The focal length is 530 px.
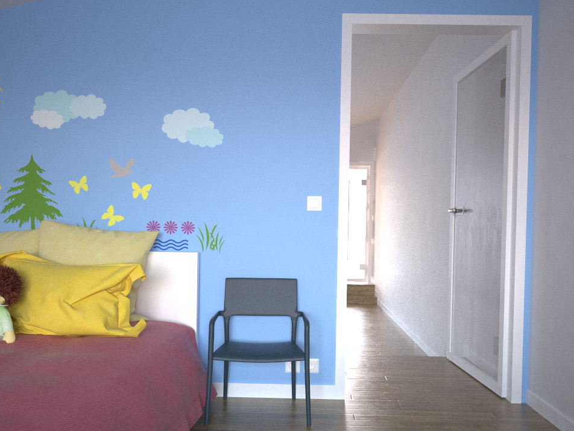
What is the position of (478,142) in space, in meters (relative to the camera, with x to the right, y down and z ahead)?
(1.24, -0.47, 3.46)

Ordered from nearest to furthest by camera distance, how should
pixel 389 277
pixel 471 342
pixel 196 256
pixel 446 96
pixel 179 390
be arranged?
1. pixel 179 390
2. pixel 196 256
3. pixel 471 342
4. pixel 446 96
5. pixel 389 277

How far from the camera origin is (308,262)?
2.96 m

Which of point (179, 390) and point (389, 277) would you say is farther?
point (389, 277)

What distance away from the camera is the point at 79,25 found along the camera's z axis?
3.03m

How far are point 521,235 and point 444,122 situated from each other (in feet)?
7.15

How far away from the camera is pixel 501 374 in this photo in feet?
9.79

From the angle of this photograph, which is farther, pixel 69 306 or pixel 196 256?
pixel 196 256

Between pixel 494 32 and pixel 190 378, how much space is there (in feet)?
8.16

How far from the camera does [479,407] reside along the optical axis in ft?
9.26

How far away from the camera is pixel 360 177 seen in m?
9.51

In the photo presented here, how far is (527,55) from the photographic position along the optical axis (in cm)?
294

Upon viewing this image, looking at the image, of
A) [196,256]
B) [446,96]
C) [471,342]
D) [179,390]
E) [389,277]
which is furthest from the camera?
[389,277]

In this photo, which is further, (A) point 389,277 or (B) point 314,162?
(A) point 389,277

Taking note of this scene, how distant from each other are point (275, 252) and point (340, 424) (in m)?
0.97

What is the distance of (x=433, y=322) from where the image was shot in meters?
5.03

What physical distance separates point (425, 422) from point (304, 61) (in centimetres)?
200

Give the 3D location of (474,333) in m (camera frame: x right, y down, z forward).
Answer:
(1.22, 0.76, 3.41)

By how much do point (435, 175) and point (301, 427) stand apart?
3.29 m

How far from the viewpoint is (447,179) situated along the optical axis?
472cm

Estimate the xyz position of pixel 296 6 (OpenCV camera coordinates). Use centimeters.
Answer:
(6, -114, 299)

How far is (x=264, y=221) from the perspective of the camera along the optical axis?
2.97 metres

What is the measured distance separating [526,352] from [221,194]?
190 cm
